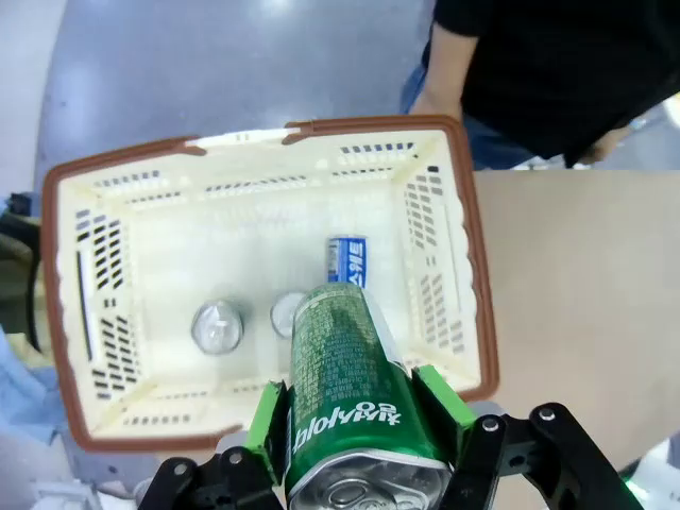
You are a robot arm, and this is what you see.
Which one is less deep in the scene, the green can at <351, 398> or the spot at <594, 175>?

the green can at <351, 398>

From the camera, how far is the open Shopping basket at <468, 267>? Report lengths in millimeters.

327 millimetres

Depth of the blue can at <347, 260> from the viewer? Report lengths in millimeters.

435 millimetres

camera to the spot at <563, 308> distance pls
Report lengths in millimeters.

570 millimetres

